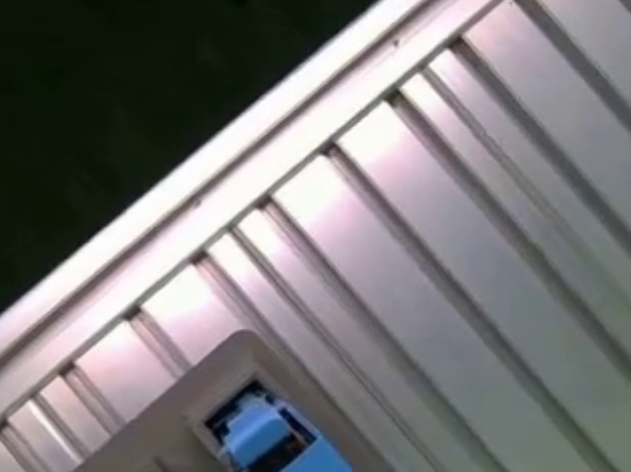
Q1. Looking at this photo, is pixel x=260, y=468 or pixel x=97, y=422 farther from where the picture was taken? Tell me briefly.
A1. Probably pixel x=97, y=422.

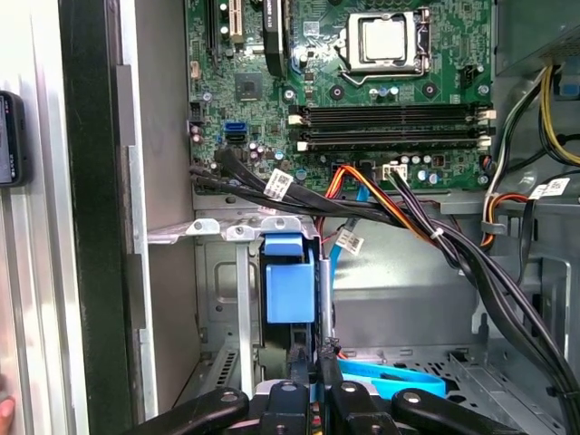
Q2. Looking at this photo, is pixel x=293, y=351 or pixel x=87, y=213 farther from where the picture was taken? Tell me briefly.
A2. Probably pixel x=293, y=351.

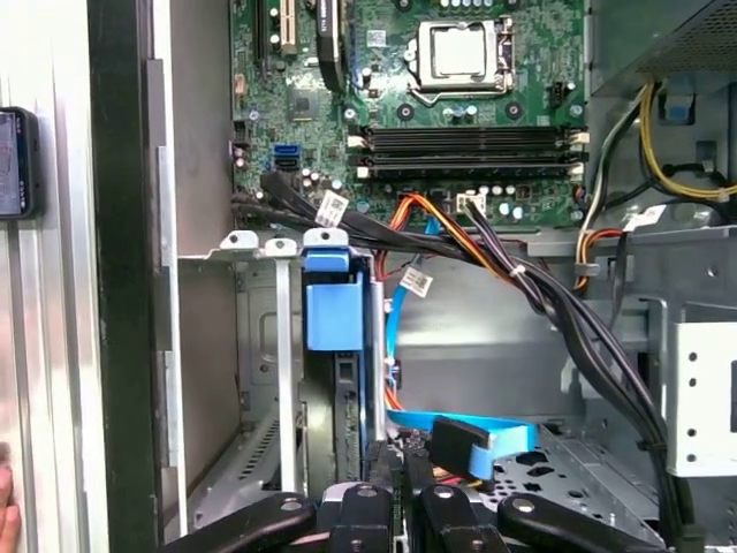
Q3. Looking at this photo, is pixel x=732, y=391 or pixel x=51, y=313 farther from where the picture was taken? Tell me briefly.
A3. Probably pixel x=51, y=313.

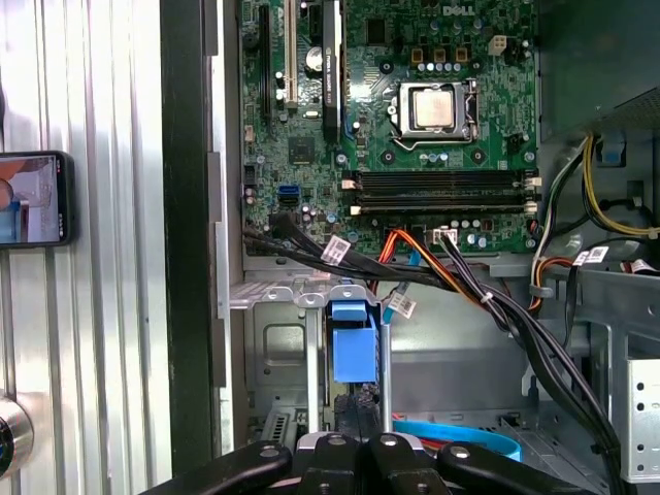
Q4. Looking at this photo, is pixel x=193, y=476 or the blue-framed silver hard disk seen at x=354, y=344 farther from where the picture was taken? Tell me briefly.
A4. Probably the blue-framed silver hard disk seen at x=354, y=344.

